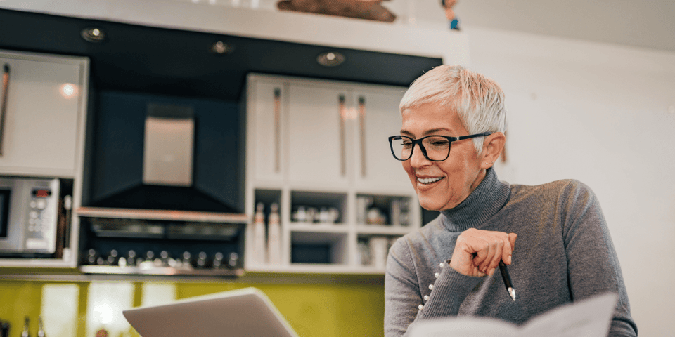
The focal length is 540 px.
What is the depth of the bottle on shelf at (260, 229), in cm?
290.0
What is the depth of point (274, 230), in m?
2.945
